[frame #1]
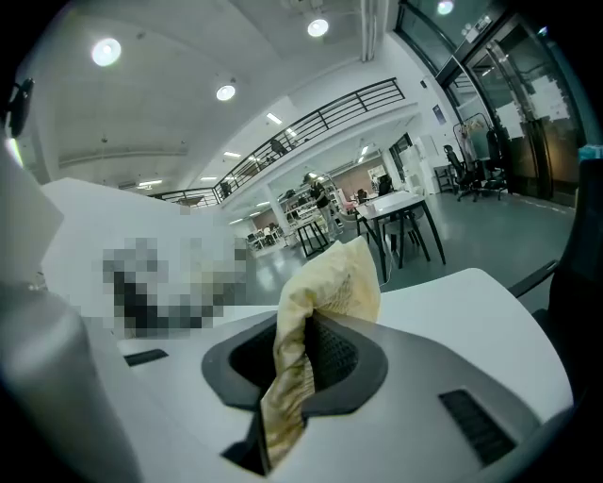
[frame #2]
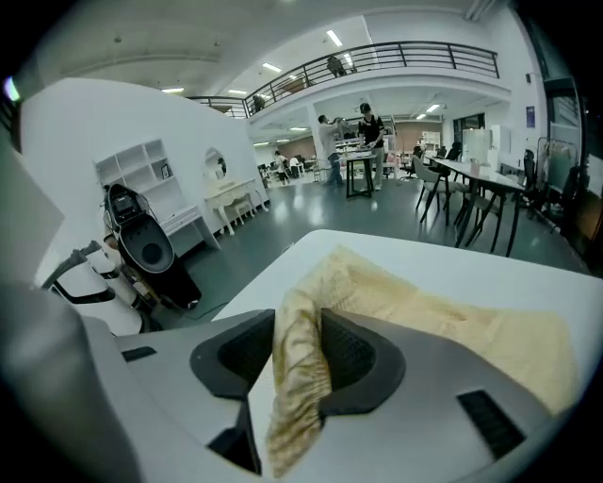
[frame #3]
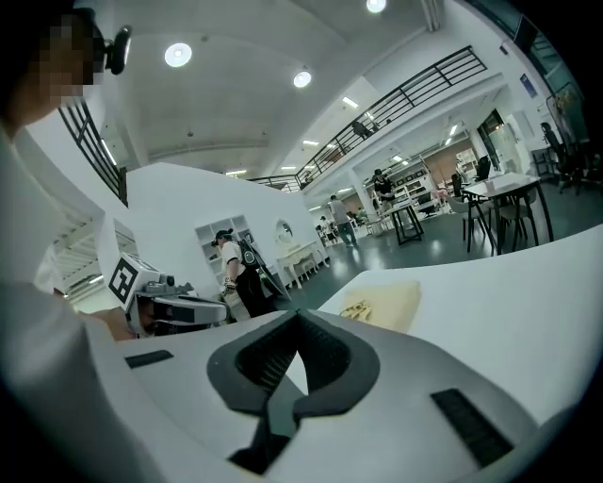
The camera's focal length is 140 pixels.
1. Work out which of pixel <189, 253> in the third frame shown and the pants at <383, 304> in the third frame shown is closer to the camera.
The pants at <383, 304> in the third frame shown.
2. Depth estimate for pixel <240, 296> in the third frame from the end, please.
2.78 meters.
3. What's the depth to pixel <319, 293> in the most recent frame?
2.36 meters.
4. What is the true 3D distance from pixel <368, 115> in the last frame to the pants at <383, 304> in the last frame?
5.43 meters.
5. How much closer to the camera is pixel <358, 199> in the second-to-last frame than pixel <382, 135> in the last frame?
0.67 meters.
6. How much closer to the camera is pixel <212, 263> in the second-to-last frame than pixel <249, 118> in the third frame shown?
2.58 meters.
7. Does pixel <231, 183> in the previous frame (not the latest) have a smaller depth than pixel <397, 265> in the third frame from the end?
No.
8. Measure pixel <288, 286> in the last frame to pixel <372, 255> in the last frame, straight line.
2.03 meters.
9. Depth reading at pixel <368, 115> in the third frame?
3.39 meters.
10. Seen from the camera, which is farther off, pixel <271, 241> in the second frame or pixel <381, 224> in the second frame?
Pixel <271, 241> in the second frame.
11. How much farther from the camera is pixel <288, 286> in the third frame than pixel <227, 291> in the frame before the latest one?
1.89 meters.
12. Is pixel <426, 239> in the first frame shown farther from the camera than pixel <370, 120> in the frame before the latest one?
No.
